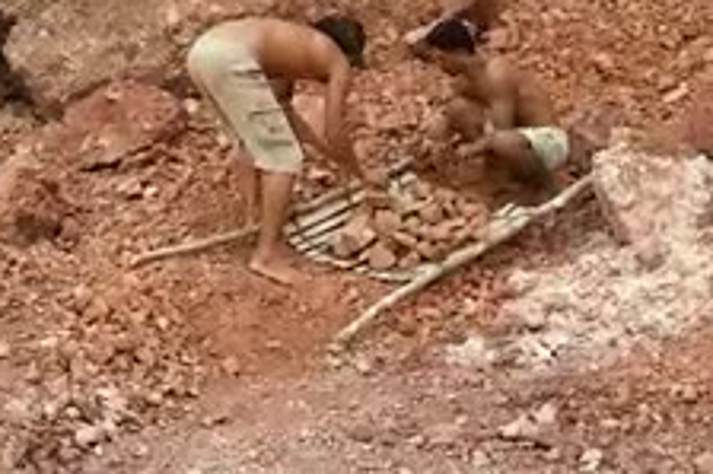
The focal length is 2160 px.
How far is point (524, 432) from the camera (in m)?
5.332
